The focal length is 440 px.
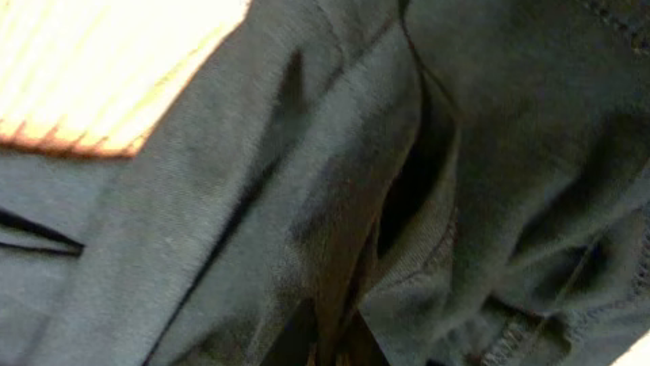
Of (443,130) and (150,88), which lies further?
(150,88)

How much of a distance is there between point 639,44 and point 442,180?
6.0 centimetres

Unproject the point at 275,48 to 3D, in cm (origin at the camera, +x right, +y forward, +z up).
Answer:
(-1.5, 12.9, 4.0)

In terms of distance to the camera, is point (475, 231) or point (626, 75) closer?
point (626, 75)

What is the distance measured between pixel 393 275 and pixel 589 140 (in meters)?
0.067

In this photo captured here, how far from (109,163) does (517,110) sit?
149 millimetres

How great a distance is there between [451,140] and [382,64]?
3.0 cm

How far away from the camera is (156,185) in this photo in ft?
0.543

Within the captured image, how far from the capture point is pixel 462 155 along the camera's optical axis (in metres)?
0.129

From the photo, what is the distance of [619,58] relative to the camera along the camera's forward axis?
10.8 centimetres

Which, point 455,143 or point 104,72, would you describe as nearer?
point 455,143

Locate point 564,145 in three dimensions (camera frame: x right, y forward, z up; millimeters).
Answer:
(66, 120, 10)

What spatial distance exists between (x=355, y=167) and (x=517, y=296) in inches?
2.58

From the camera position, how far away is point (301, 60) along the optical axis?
0.424 feet

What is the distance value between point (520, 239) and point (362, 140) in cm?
5.5

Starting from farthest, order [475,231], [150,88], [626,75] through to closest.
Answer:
1. [150,88]
2. [475,231]
3. [626,75]

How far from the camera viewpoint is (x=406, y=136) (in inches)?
5.10

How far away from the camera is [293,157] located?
0.147 m

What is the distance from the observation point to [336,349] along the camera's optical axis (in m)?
0.071

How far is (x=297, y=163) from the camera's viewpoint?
0.481ft

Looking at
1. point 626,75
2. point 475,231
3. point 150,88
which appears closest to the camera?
point 626,75

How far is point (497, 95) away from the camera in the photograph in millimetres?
121

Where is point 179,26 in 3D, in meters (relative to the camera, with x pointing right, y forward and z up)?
(-0.047, 0.140, 0.051)
